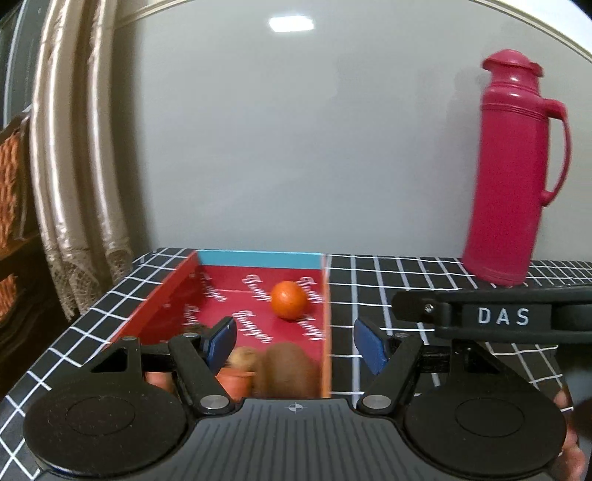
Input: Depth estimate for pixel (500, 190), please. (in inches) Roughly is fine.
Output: 13 in or so.
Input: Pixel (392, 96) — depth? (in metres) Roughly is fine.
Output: Roughly 0.39 m from the viewpoint.
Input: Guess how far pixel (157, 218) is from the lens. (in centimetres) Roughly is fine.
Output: Somewhere near 55 cm.
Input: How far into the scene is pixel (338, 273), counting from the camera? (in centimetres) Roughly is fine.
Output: Maybe 41 cm.
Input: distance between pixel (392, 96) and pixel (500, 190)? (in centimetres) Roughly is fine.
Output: Roughly 24 cm.
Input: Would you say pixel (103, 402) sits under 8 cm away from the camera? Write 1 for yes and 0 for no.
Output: 1
